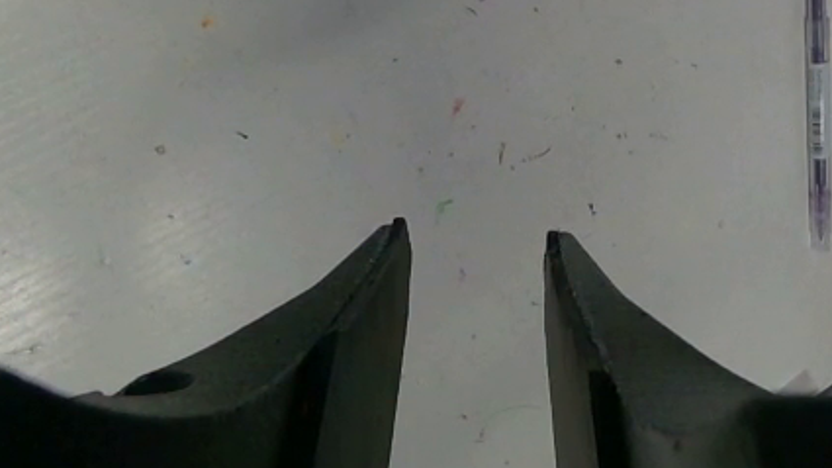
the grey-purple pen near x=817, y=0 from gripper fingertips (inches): 10.6
